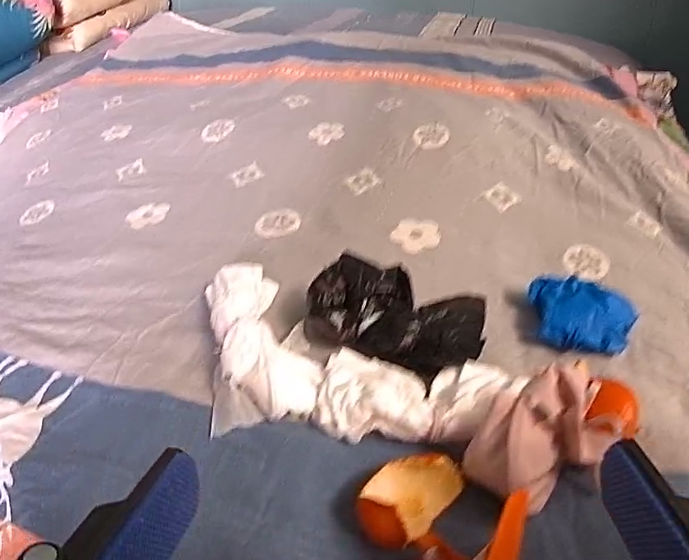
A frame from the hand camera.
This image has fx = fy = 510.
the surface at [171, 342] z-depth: 0.363 m
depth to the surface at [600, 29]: 1.354 m
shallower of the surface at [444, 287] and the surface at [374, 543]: the surface at [374, 543]
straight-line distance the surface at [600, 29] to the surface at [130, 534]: 1.771 m
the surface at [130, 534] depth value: 0.077 m
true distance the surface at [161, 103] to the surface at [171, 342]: 0.512 m
